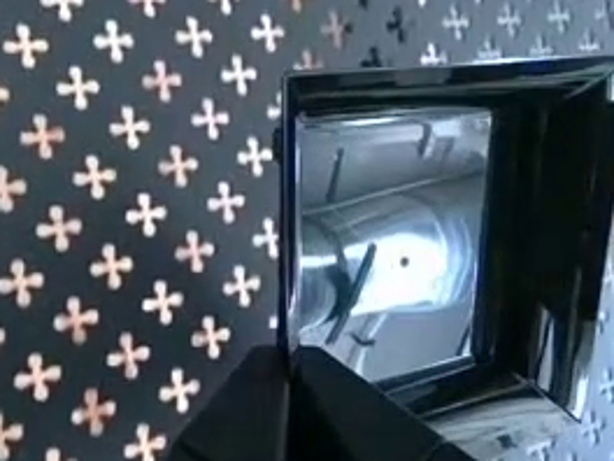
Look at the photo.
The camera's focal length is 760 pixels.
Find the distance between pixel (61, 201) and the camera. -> About 12.5cm from the camera.
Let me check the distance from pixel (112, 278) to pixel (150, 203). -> Roughly 1.5cm.
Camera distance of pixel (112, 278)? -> Around 12.9cm.
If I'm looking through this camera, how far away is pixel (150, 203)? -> It's 13.3cm away.
